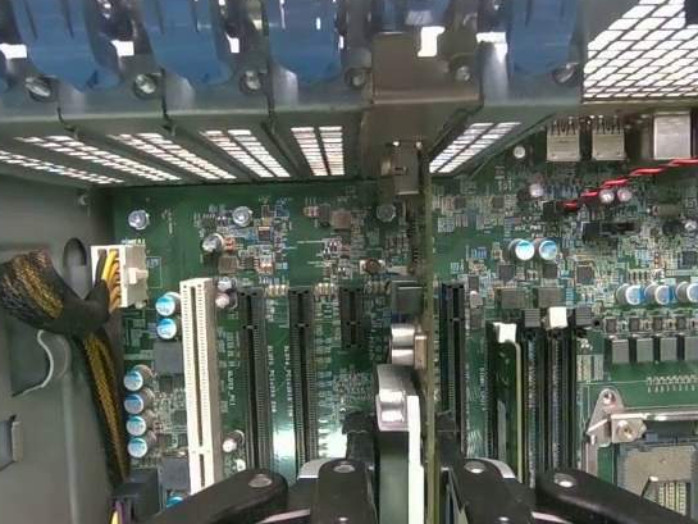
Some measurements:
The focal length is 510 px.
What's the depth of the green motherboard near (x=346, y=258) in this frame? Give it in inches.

~8 in

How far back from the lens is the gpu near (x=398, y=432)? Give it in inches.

~5 in

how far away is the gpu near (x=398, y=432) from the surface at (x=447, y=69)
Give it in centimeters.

~8 cm

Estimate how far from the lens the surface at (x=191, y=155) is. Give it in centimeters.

~14 cm

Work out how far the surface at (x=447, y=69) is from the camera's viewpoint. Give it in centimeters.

~10 cm

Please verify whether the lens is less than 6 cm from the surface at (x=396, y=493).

no

